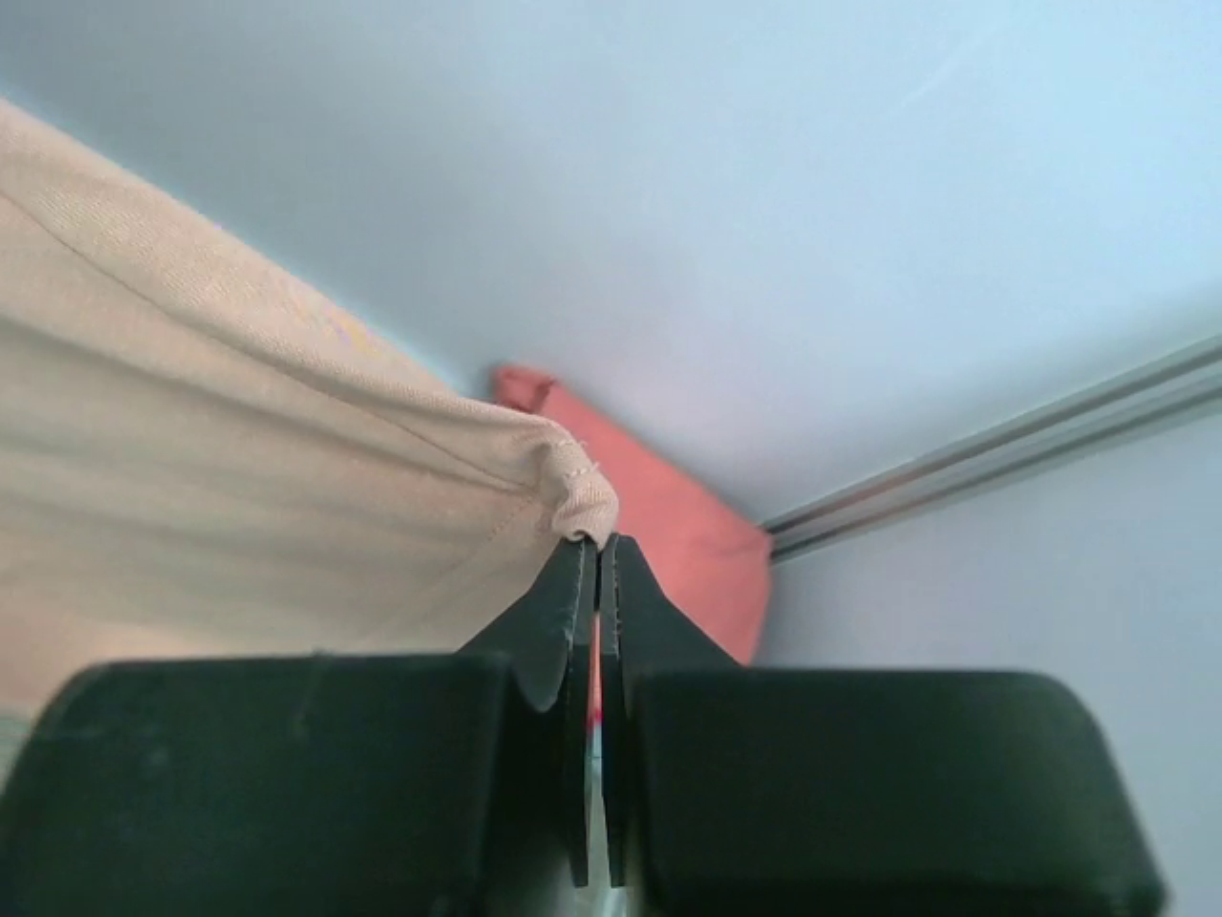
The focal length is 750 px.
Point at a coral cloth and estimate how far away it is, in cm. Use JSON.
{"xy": [707, 554], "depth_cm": 61.6}
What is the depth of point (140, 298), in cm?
16.6
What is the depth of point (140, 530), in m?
0.18
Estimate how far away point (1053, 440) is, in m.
0.50
